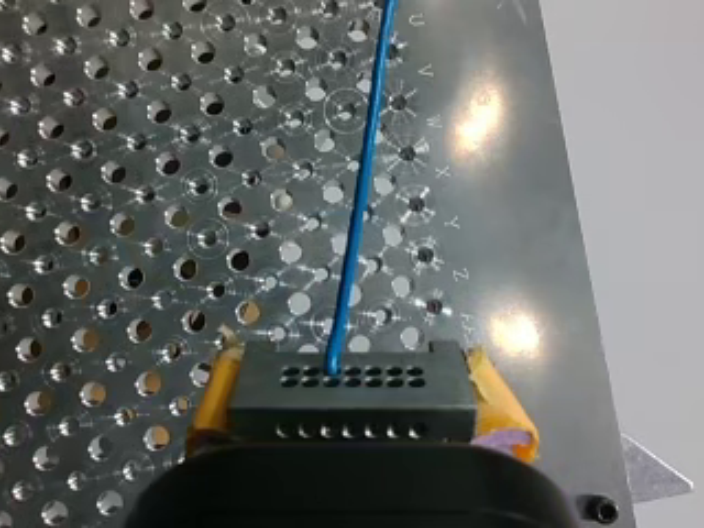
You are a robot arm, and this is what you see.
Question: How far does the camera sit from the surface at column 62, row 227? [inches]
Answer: 9.6 inches

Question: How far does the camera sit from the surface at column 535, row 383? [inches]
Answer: 10.0 inches

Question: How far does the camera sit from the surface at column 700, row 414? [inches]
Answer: 10.8 inches

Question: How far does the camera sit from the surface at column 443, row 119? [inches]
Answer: 10.2 inches

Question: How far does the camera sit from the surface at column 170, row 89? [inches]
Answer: 9.9 inches

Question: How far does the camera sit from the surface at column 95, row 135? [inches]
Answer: 9.8 inches

